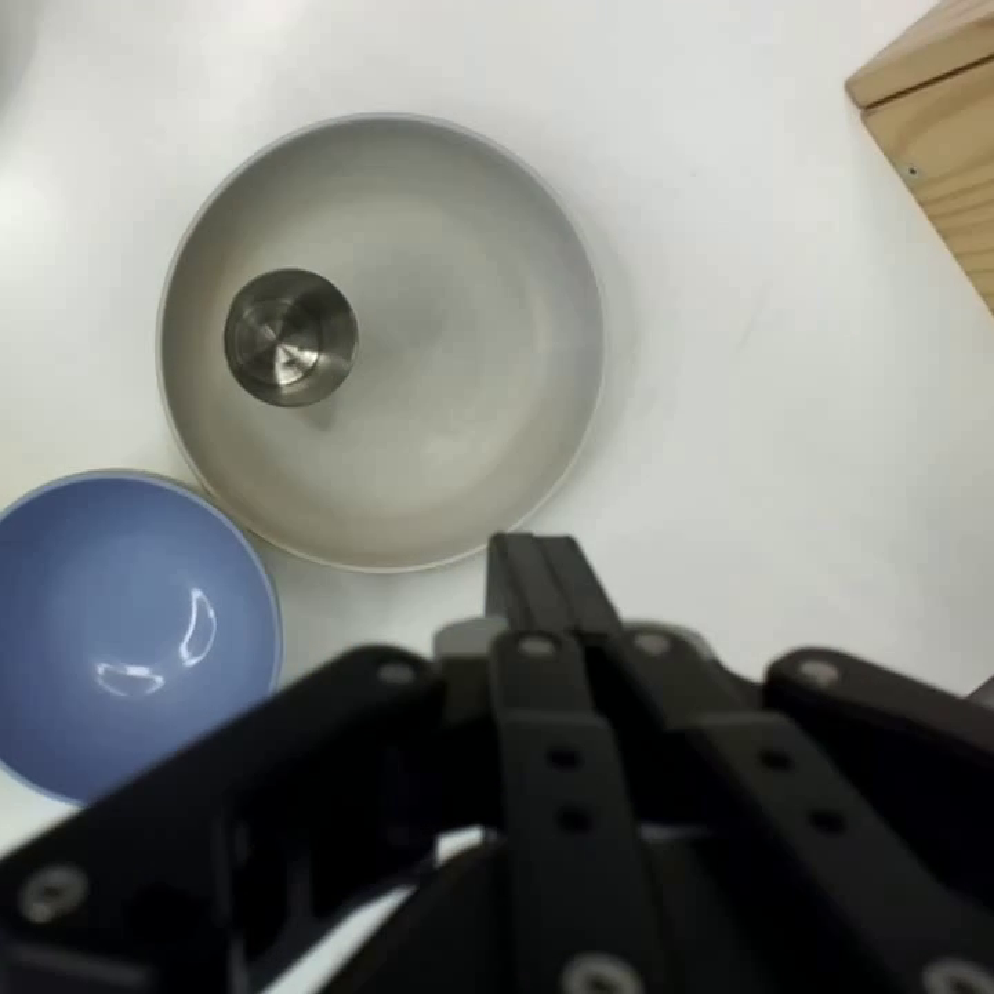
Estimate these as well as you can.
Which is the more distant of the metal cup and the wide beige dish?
The wide beige dish

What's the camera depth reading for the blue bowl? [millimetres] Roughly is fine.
Approx. 513 mm

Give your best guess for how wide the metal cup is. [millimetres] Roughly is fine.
Approx. 60 mm

